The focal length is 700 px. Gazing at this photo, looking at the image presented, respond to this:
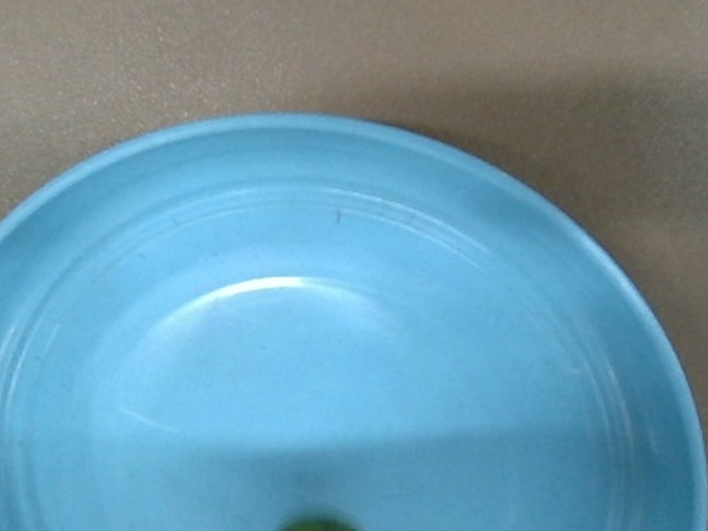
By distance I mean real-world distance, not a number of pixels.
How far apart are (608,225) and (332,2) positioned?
8.6 centimetres

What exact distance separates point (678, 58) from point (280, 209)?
9.9 cm

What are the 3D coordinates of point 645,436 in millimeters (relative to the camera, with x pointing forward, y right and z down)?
(165, 70, 41)

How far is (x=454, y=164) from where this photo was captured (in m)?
0.150

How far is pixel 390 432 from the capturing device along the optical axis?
0.601 ft

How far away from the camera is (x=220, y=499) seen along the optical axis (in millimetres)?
190

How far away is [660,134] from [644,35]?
0.075ft

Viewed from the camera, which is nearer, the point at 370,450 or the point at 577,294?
the point at 577,294

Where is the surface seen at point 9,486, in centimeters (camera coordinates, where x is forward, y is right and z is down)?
(18.4, -9.5, 6.1)

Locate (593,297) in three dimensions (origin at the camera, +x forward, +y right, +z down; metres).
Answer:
(0.158, 0.054, 0.008)

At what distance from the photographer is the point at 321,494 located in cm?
18.8

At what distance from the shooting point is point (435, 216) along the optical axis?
0.541 feet

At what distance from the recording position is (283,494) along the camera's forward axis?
0.188m

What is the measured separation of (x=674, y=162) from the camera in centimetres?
17.2

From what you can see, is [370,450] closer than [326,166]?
No

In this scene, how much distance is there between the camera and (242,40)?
6.82 inches

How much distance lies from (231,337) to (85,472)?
5.9 centimetres

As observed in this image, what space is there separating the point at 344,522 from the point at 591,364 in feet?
0.260

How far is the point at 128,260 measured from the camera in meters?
0.174

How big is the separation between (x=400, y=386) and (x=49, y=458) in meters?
0.099
